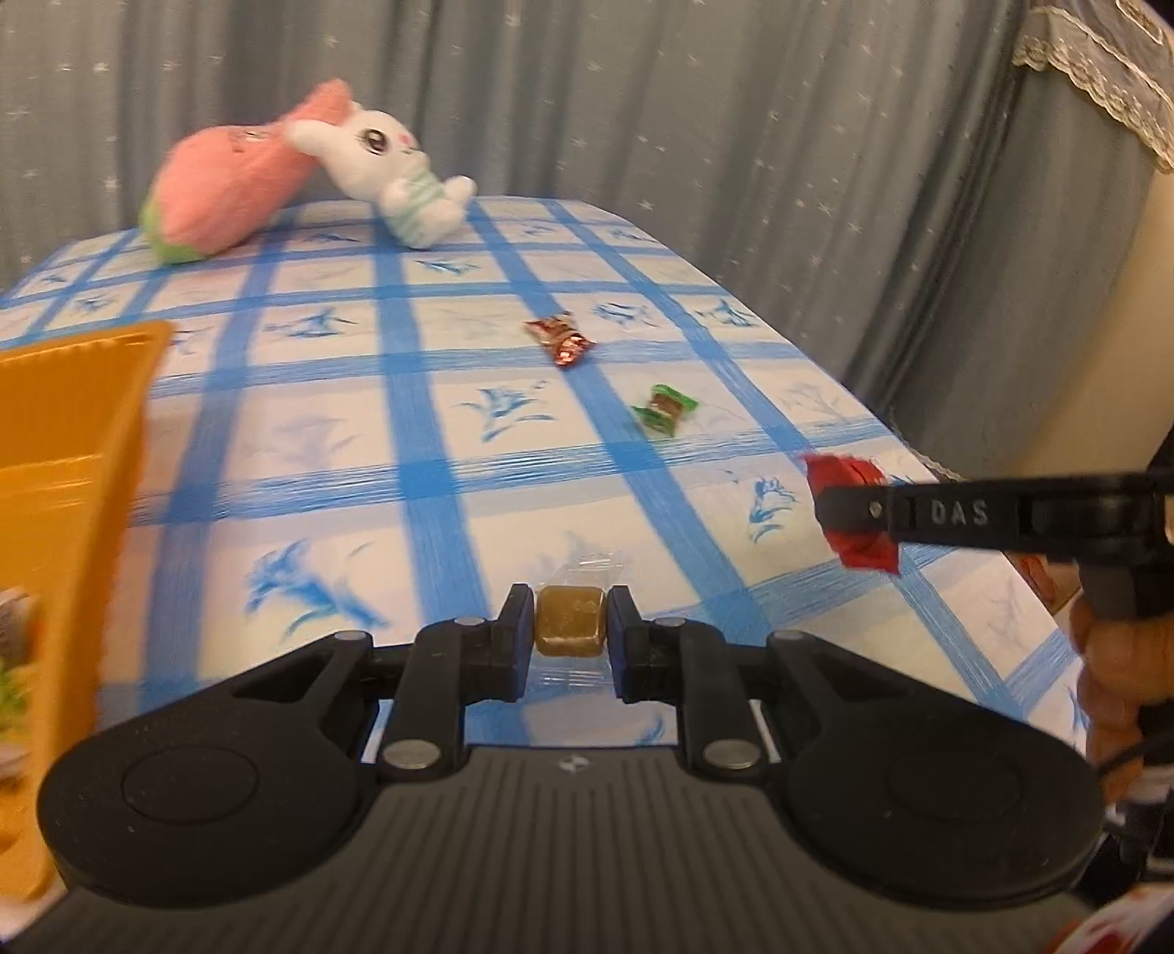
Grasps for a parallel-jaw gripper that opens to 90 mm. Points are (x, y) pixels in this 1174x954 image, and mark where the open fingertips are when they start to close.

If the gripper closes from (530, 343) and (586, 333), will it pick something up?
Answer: Yes

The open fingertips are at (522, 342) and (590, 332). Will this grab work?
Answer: Yes

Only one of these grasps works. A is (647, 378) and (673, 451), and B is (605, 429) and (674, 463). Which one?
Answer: A

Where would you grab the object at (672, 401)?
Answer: [[631, 400], [695, 429]]

